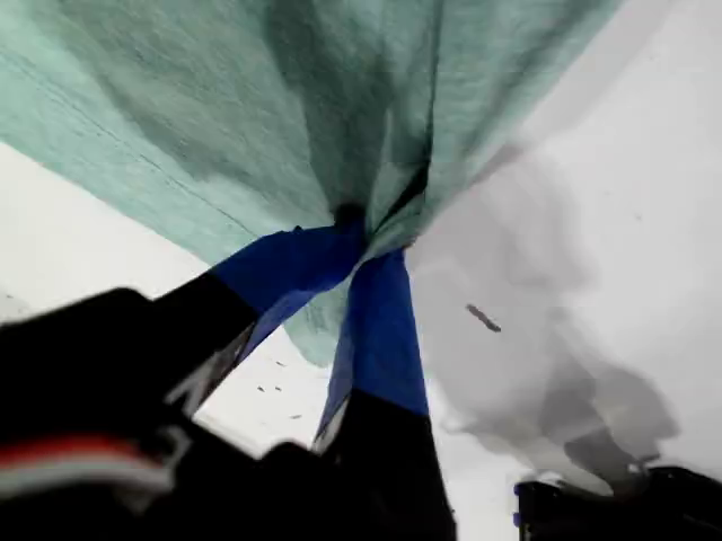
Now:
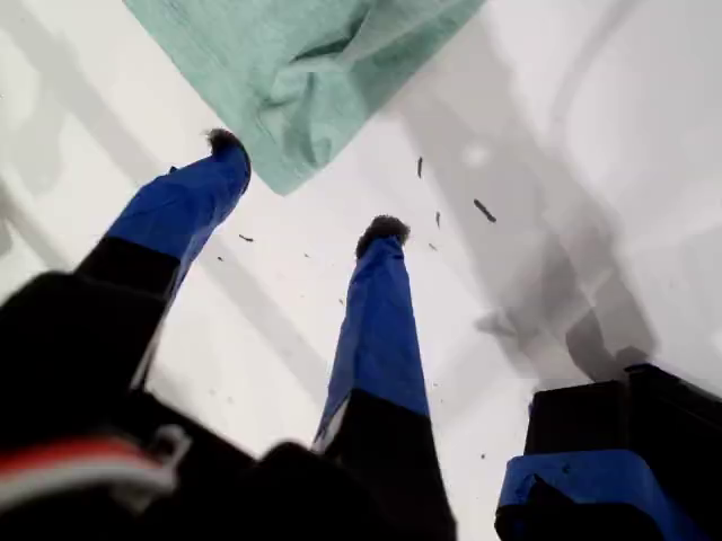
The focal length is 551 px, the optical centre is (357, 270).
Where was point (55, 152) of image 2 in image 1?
out of view
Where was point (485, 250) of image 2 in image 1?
[454, 367]
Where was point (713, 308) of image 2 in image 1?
out of view
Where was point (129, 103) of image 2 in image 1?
out of view
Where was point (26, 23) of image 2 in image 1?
out of view
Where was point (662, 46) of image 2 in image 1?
out of view
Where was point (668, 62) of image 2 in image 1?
out of view
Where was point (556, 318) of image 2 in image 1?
[556, 427]
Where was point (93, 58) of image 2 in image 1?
out of view
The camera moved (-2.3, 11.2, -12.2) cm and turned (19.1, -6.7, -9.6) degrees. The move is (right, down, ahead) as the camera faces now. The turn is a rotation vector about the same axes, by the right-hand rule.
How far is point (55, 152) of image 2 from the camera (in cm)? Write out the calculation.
Same point in image 1: out of view, so can't triangulate
Depth: about 38.2 cm
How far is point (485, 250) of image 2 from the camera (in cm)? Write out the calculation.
Same point in image 1: (454, 367)
Lens distortion: small
Corrected for the turn = (454, 367) rotated by (-19.1, 6.7, 9.6) degrees = (503, 606)
Parallax in y = 606 - 250 = 356 px
Pixels from centre = 606 - 270 = 336 px
Depth = (focal length * move down - pixels from centre * move ahead) / parallax = (551 * 11.2 - 336 * (-12.2)) / 356 = (6171.2 - (-4099.2)) / 356 = 10270.4 / 356 = 28.8 cm
